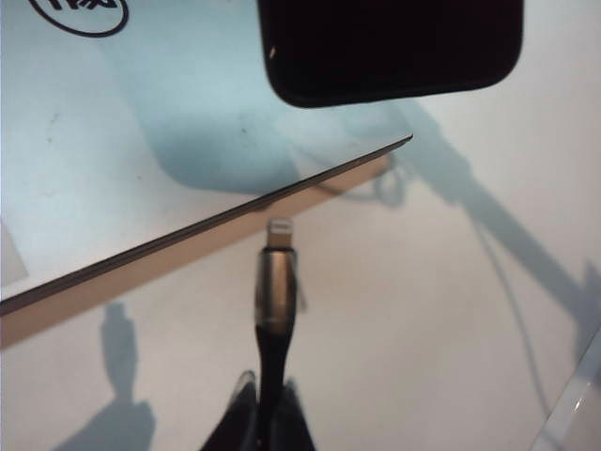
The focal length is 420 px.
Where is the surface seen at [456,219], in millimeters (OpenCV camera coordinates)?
(102, -5, 293)

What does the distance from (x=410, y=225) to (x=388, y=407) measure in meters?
0.11

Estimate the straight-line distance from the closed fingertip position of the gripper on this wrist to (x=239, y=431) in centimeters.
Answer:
1.7

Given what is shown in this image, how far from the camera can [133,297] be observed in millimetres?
169

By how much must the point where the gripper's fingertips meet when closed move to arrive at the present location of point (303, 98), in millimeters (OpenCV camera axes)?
(8, -77, 35)

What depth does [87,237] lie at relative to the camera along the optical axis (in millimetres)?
150

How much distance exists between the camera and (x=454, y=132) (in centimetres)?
33.6

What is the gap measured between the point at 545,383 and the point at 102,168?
11.08 inches

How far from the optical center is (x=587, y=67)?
21.91 inches

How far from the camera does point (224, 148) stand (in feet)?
0.64

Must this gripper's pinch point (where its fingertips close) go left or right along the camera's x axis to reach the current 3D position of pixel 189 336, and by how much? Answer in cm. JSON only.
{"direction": "left", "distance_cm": 3.9}

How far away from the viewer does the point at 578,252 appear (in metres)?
0.36

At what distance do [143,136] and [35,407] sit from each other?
0.11m

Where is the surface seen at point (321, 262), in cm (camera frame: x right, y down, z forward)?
(0.7, 1.9, 22.1)

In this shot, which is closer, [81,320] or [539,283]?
[81,320]

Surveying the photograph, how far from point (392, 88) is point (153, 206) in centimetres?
10.0

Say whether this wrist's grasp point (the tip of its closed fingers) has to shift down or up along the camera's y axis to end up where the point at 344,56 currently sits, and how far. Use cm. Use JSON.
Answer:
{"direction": "up", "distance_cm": 8.8}

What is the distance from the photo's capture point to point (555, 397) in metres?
0.27

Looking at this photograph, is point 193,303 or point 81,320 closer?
point 81,320

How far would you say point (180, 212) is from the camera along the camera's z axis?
0.566 feet

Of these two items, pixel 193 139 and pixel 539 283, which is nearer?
pixel 193 139

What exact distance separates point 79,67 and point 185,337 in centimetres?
11.9

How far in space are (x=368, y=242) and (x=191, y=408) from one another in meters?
0.13

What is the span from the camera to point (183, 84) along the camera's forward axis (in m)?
0.20

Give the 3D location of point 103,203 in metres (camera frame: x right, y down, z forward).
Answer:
(-0.076, -0.009, 0.158)

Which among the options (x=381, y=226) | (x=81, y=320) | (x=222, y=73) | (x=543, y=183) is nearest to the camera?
(x=81, y=320)

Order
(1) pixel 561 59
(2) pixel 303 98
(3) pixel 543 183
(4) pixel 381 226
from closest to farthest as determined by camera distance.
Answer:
(2) pixel 303 98 → (4) pixel 381 226 → (3) pixel 543 183 → (1) pixel 561 59
